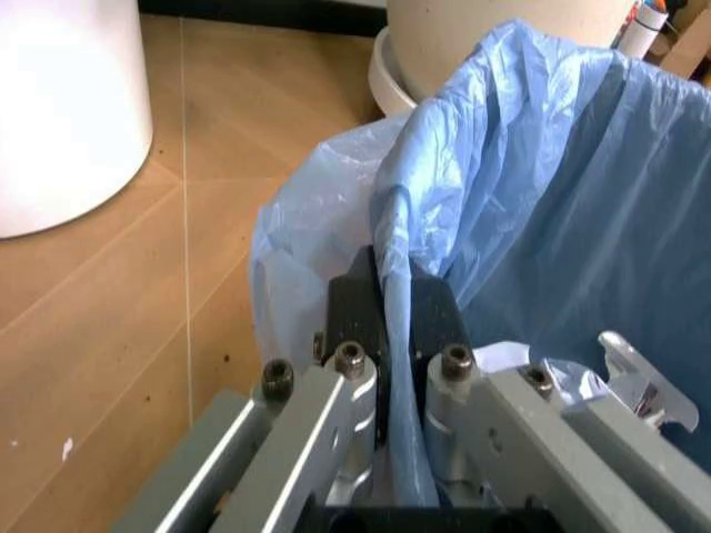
- camera to the surface at [214, 342] distance pls
Reply in plain English.
- The surface at [214, 342] sits 44 centimeters from the camera.
- At what distance from the camera does the surface at [626, 238] appear? Reply in plain English.
- Looking through the camera, the surface at [626, 238] is about 19 centimeters away.
- How distant is the surface at [214, 342] from the surface at [709, 307]? Reply in plain English.
- The straight-line distance between the surface at [709, 307] and the surface at [214, 342] is 44 centimeters.
